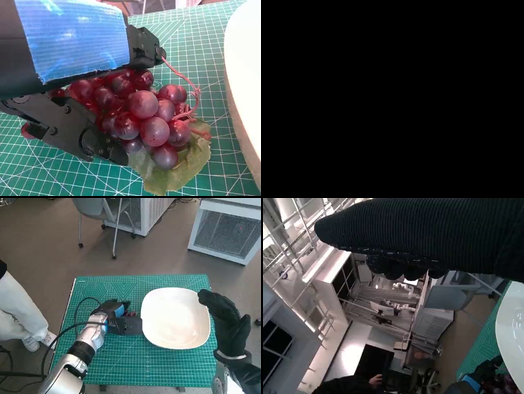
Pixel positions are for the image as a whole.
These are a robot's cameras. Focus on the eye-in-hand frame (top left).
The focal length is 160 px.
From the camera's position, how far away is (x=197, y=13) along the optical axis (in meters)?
0.267

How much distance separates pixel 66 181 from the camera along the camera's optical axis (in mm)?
138

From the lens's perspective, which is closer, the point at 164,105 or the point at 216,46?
the point at 164,105

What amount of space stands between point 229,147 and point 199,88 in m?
0.065

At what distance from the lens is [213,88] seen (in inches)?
6.36

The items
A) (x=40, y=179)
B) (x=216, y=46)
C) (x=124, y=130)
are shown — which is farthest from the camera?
(x=216, y=46)

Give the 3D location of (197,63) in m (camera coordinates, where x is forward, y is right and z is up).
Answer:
(0.189, 0.080, 0.042)

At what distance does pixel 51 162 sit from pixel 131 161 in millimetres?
81

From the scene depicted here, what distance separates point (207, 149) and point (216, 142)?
0.016m

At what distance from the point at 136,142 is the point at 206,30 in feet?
0.660

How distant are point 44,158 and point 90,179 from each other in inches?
2.23

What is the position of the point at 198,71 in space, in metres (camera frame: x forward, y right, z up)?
(0.182, 0.078, 0.032)

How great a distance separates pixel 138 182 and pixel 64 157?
7.6cm

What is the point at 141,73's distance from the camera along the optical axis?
0.128 metres

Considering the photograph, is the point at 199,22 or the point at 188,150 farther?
the point at 199,22

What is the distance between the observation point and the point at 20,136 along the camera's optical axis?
18.5 cm

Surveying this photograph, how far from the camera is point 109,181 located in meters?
0.129

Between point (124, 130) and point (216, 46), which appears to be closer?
point (124, 130)

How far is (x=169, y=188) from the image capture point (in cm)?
11.2

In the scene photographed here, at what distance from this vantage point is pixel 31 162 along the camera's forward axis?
159 mm

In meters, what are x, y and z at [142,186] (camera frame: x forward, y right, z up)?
(0.121, 0.010, -0.067)

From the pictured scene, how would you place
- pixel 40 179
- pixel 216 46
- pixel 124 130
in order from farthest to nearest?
1. pixel 216 46
2. pixel 40 179
3. pixel 124 130

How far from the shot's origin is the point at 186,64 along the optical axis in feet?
0.631
